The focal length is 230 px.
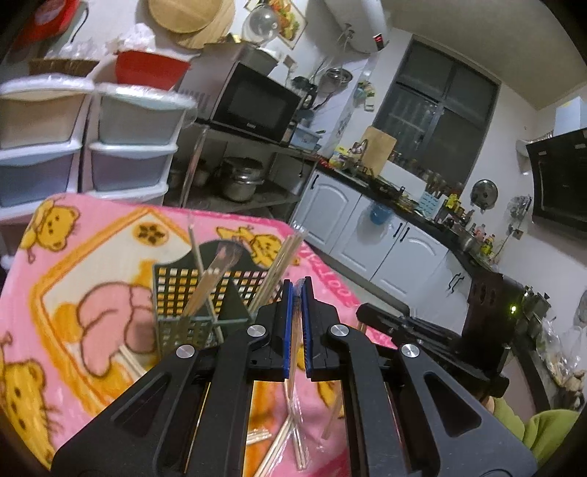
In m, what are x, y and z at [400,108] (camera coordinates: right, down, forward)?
(1.157, -1.342, 1.960)

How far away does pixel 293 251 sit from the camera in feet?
1.017

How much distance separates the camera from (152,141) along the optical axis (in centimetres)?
57.7

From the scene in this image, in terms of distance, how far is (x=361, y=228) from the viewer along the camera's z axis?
66.81 inches

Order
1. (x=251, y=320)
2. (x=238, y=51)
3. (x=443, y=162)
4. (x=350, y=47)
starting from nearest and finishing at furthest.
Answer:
(x=251, y=320) → (x=238, y=51) → (x=350, y=47) → (x=443, y=162)

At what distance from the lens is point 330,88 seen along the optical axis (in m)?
1.701

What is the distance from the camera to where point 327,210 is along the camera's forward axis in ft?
5.849

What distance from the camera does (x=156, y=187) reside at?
2.309ft

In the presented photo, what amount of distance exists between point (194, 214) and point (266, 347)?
0.597 metres

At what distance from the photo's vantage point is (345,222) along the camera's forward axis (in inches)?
68.56

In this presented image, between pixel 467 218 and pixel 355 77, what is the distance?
1.679 m

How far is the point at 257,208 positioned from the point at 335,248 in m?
0.719

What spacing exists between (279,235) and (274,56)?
71.4 cm

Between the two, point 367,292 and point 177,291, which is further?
point 367,292

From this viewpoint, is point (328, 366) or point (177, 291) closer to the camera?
point (328, 366)

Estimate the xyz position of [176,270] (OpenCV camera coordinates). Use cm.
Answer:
(-14.1, 4.5, 24.8)

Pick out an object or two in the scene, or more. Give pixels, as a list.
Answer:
- dark green mesh utensil basket [183, 293]

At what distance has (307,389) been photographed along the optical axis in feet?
0.946
